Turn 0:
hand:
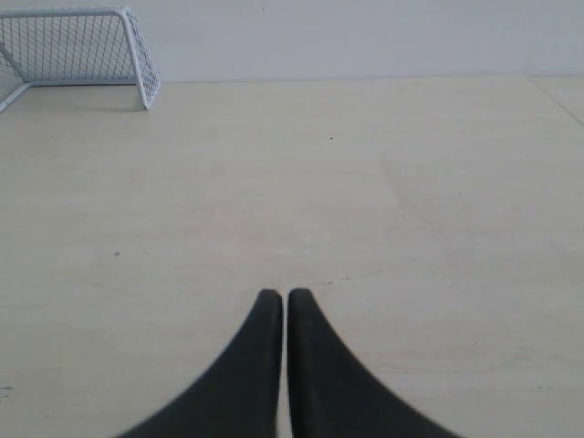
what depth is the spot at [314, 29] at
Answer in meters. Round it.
0.60
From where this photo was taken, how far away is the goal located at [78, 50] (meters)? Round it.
0.61
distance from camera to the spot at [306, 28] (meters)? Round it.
0.60
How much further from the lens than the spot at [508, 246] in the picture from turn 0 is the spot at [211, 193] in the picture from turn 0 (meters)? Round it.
0.07
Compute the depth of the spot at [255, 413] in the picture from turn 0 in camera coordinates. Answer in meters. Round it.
0.06
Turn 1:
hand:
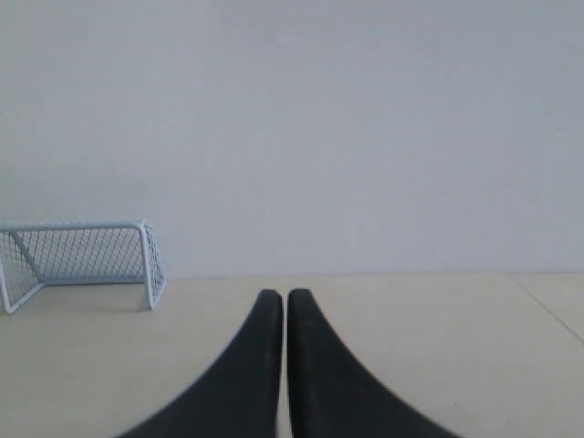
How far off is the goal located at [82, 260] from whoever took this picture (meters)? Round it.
0.68
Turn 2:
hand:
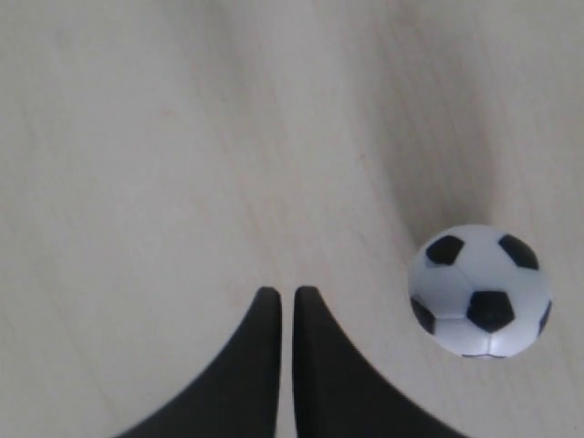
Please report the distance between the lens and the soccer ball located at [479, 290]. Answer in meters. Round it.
0.10
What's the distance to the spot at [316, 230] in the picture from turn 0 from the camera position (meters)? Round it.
0.40
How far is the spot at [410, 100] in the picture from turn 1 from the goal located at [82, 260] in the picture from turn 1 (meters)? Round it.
0.53
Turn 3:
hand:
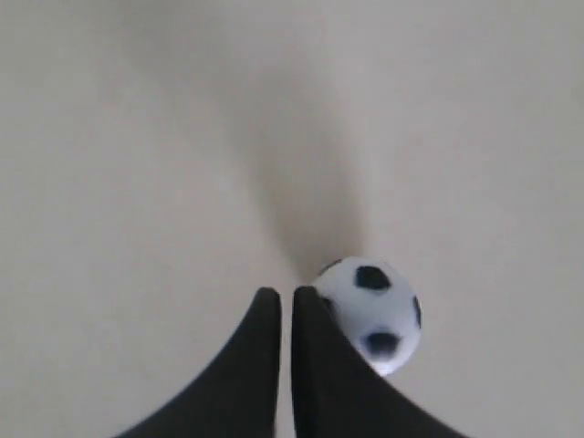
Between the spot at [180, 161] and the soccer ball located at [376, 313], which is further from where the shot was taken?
spot at [180, 161]
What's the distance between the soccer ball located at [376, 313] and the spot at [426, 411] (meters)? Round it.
0.07
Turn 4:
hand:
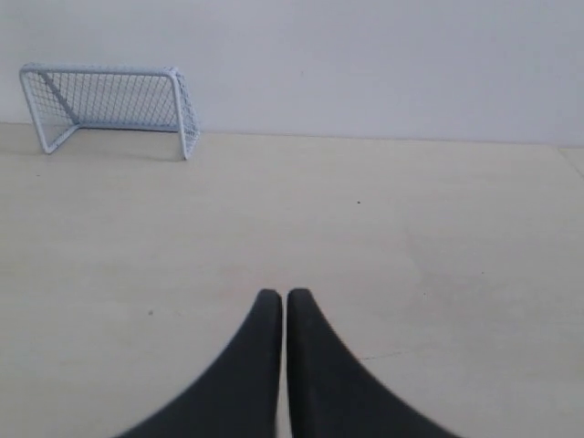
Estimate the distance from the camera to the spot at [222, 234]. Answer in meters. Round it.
0.49
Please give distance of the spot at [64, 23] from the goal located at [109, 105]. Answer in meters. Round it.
0.12
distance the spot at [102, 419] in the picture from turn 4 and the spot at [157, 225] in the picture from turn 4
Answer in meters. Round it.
0.22
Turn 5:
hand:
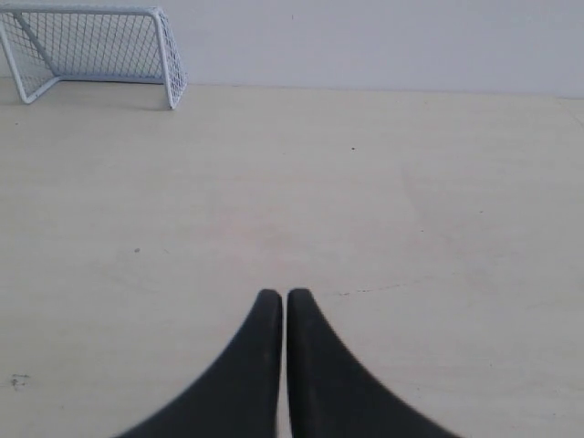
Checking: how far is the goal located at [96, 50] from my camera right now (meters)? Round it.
0.63
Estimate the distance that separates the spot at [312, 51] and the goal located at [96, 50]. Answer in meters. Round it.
0.30
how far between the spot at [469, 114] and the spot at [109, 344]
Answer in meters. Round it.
0.51
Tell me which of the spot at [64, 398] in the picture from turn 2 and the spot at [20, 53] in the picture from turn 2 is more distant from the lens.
spot at [64, 398] in the picture from turn 2
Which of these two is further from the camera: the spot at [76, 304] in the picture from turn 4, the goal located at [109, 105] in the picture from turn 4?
goal located at [109, 105] in the picture from turn 4
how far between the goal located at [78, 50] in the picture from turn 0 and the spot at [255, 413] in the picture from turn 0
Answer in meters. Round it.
0.66
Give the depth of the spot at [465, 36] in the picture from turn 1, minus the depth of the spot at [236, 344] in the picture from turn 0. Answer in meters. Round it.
0.50
